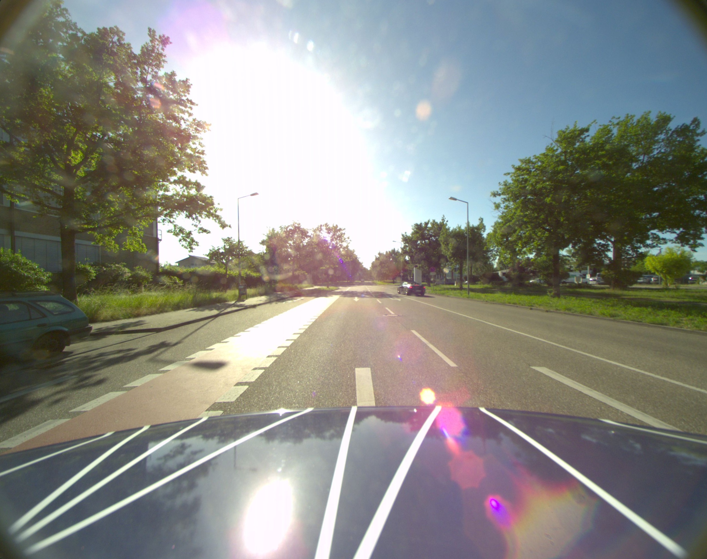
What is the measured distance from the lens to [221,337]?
788 centimetres

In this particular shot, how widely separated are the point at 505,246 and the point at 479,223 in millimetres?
13351

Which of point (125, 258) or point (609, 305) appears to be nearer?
point (609, 305)

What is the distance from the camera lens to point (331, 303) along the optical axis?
701 inches

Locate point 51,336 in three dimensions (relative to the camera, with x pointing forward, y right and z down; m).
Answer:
(5.48, -6.70, 1.20)

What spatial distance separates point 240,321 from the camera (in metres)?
10.8

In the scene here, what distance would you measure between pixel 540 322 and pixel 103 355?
555 inches

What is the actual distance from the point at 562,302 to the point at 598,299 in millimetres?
3567

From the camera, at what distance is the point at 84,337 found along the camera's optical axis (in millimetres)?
6157

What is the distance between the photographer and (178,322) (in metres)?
10.1

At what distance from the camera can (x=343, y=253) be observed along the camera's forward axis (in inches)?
1554

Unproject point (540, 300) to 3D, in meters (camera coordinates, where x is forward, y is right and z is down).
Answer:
(15.20, 11.38, 1.14)

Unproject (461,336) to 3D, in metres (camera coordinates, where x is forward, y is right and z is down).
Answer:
(7.21, 3.10, 1.57)

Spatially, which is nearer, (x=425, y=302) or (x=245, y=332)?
(x=245, y=332)

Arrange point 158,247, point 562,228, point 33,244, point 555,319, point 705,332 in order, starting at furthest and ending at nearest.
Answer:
point 158,247 → point 33,244 → point 562,228 → point 555,319 → point 705,332

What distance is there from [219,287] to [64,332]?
69.1ft

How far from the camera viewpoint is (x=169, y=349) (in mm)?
6631

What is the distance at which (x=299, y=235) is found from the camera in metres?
43.1

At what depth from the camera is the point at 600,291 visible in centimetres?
2011

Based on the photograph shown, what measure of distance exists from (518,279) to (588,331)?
2843 centimetres

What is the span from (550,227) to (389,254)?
57674mm

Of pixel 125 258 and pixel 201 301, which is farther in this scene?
pixel 125 258

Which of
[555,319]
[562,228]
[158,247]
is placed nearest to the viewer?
[555,319]
